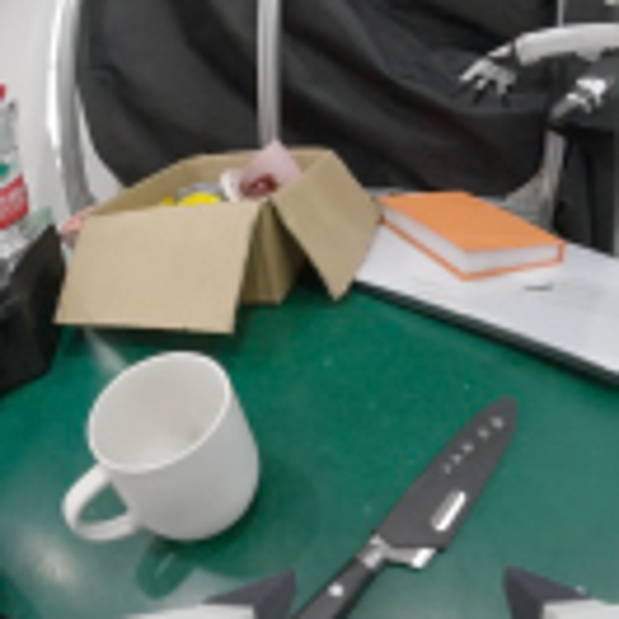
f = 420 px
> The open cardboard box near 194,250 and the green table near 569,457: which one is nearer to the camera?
the green table
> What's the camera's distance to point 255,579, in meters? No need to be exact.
0.20 m
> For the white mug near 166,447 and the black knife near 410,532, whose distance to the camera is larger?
the white mug
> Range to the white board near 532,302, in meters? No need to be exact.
0.37 m
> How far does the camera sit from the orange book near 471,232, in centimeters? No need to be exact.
45 cm
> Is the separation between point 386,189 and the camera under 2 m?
yes
